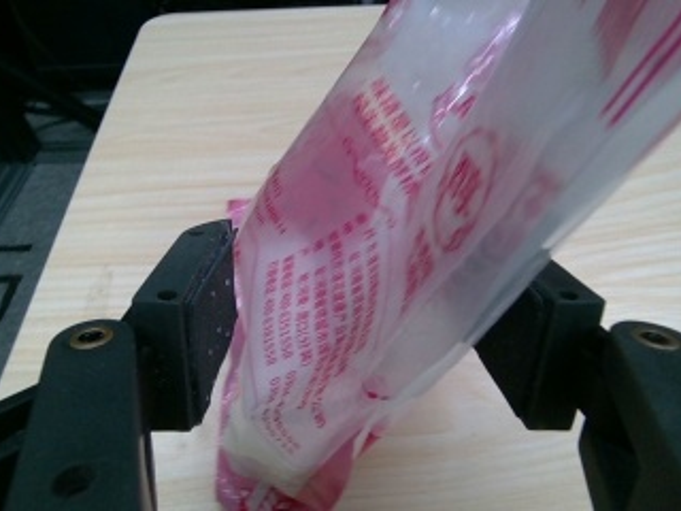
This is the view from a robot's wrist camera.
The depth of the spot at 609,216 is 24.4 cm.
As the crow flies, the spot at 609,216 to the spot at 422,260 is 21.1 cm.
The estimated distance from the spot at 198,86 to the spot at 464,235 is 29.8 cm.
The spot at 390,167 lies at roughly 8.6 cm from the camera.
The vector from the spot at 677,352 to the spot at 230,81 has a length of 31.4 cm.
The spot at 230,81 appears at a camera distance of 32.2 cm.
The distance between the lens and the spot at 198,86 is 31.9 cm.
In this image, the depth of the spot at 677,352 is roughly 6.8 cm.
